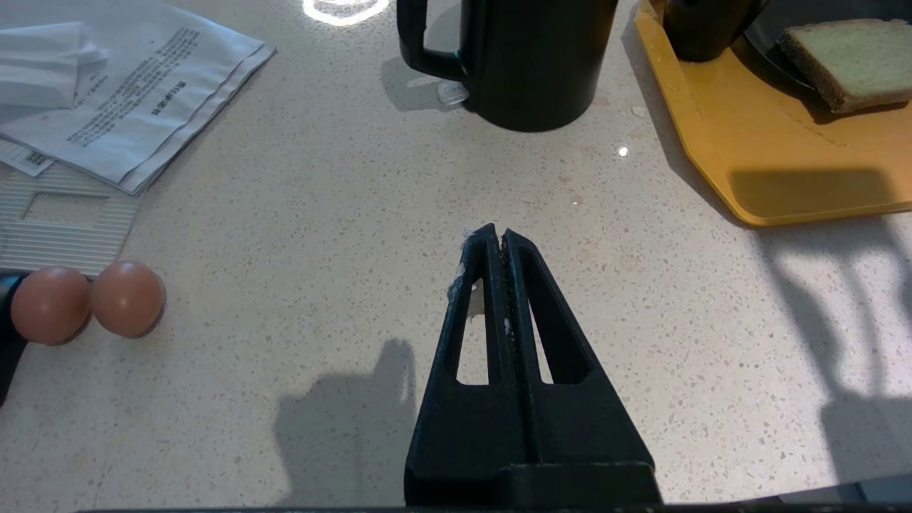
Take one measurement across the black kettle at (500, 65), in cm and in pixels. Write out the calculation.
Physical span ≈ 16.4 cm
Opposite edges: (409, 65), (600, 65)
Span in pixels = 600 - 409 = 191 px
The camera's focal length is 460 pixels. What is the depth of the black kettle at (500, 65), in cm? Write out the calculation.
Distance = focal length · physical span / span in pixels = 460 · 16.4 / 191 = 39.5 cm
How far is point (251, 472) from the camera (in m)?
0.32
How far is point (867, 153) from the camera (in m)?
0.43
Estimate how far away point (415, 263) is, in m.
0.39
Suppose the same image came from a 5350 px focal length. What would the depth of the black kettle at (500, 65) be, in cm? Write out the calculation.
Distance = focal length · physical span / span in pixels = 5350 · 16.4 / 191 = 459.4 cm
